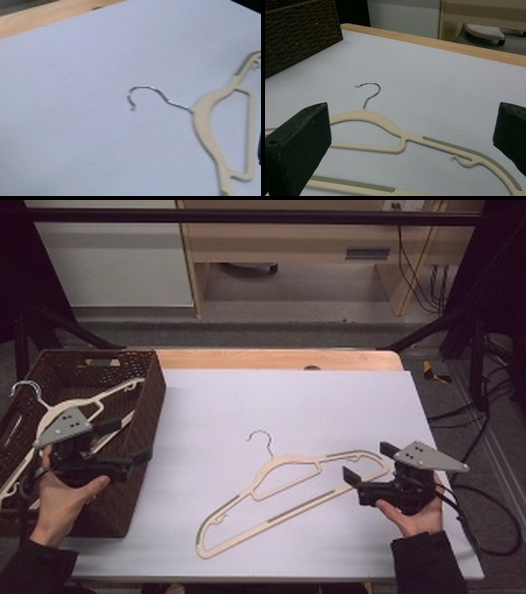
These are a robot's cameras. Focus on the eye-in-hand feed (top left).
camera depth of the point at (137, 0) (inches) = 23.3
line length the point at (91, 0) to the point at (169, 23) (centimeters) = 17.1
